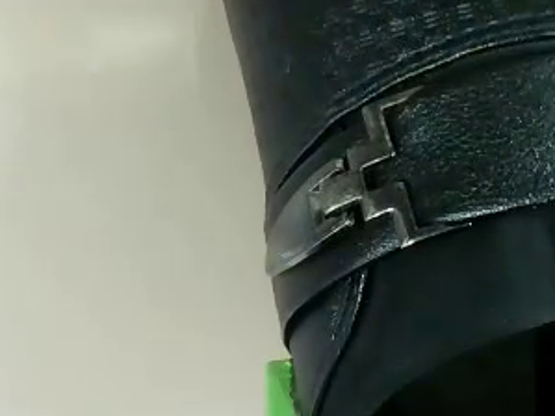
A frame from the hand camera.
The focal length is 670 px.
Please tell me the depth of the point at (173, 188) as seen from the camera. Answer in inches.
about 8.2 inches
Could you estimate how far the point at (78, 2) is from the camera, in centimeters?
about 18.3 centimeters
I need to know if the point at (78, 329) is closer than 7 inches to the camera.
no
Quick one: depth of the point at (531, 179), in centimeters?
about 9.7 centimeters
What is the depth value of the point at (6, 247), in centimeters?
about 20.7 centimeters
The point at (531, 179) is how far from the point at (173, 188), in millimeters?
about 132 millimeters
